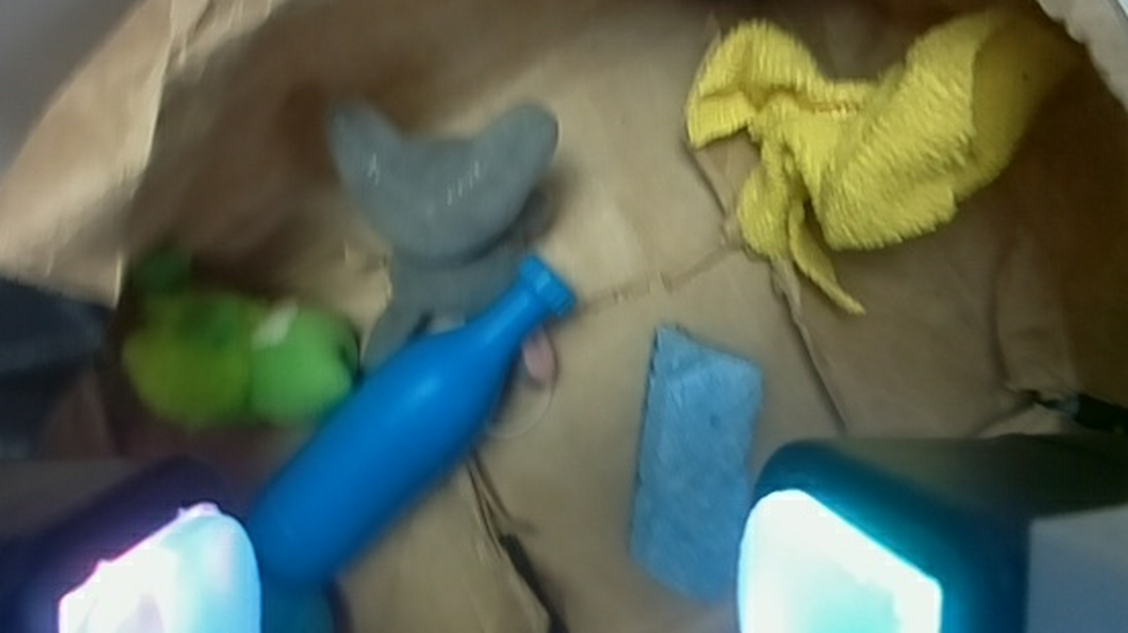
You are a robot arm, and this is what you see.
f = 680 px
**Question:** If the arm on the image's right takes whichever of the two is further right, which does it take, the blue sponge or the blue bottle at [415, 417]?
**Answer:** the blue sponge

**Question:** Suppose a half-photo thumbnail must exclude the part of the yellow cloth at [883, 154]. Which half, right or left, should it show?
**Answer:** left

**Question:** If a cloth were dragged sideways across the view toward the right, which would be the final one it met, the blue bottle at [415, 417] or the blue sponge?
**Answer:** the blue sponge

